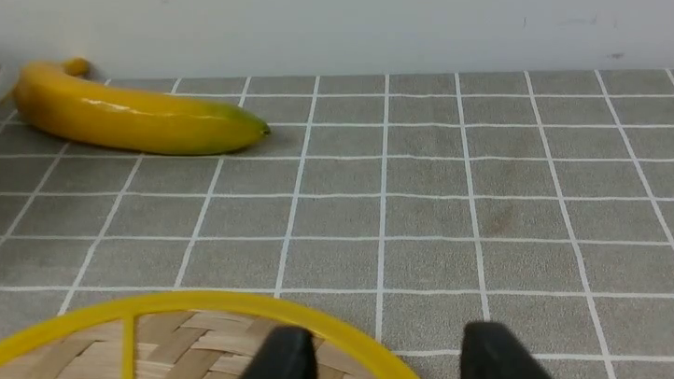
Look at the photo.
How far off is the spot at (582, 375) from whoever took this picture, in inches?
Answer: 13.5 in
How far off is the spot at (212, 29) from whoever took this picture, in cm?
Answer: 57.4 cm
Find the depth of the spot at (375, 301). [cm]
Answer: 38.6 cm
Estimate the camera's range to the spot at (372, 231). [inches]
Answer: 16.9 in
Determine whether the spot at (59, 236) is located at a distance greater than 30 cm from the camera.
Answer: yep
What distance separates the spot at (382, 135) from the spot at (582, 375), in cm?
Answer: 21.1 cm
